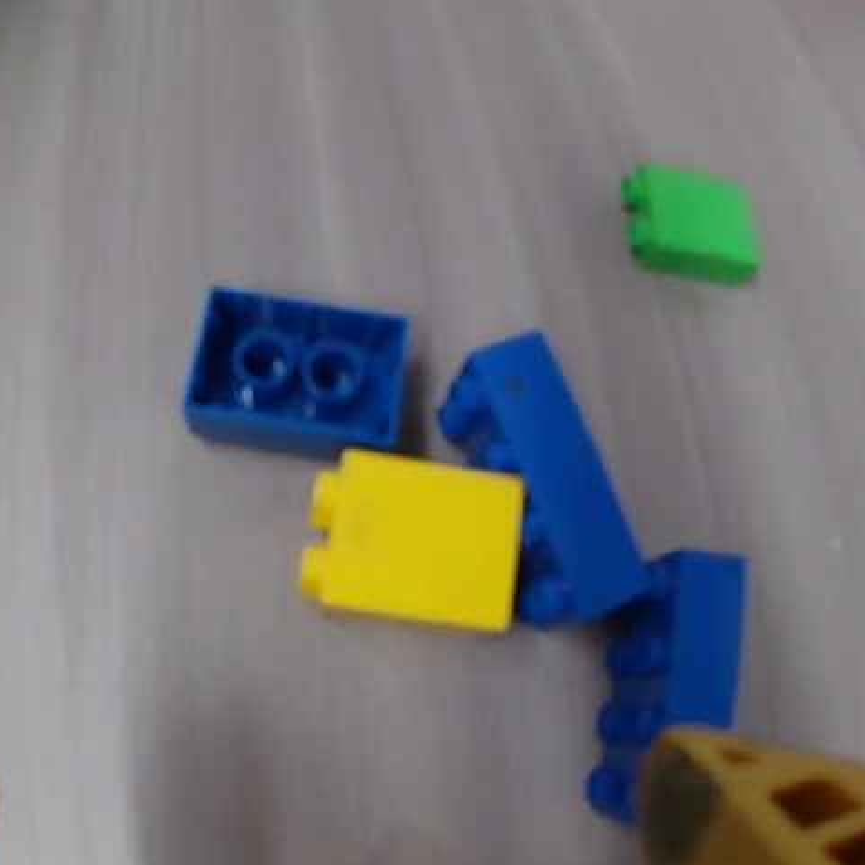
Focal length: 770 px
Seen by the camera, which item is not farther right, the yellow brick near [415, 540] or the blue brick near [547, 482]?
the yellow brick
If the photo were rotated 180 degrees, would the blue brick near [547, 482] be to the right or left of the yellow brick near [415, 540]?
left
